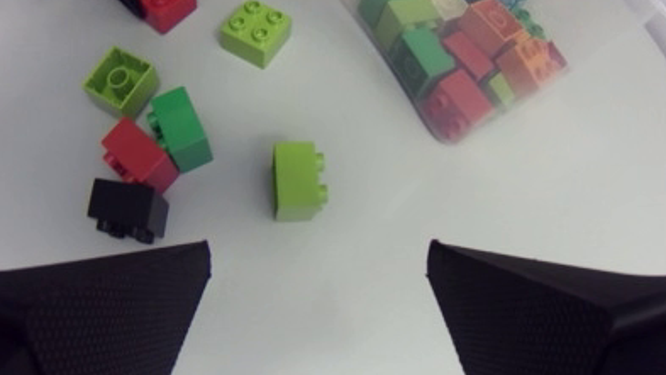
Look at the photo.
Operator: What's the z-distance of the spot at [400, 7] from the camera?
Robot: 19.0 centimeters
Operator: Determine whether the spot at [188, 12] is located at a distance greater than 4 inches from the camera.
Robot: Yes
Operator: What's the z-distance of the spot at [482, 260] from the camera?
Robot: 8.4 centimeters
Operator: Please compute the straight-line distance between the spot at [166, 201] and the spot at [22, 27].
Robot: 18.7 centimeters
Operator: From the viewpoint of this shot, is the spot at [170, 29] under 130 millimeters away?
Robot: No
